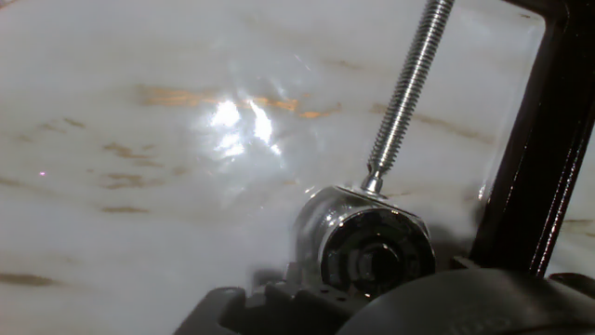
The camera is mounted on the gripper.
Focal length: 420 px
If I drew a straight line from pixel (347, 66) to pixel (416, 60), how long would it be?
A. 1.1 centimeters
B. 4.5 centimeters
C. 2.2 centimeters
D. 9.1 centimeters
B
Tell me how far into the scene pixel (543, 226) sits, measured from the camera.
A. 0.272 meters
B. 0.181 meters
A
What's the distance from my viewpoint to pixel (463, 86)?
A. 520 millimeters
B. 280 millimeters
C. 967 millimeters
B
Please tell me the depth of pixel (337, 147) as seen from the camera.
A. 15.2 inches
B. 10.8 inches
B
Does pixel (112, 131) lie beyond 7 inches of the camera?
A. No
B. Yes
B
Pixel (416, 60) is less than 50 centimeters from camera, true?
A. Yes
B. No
A
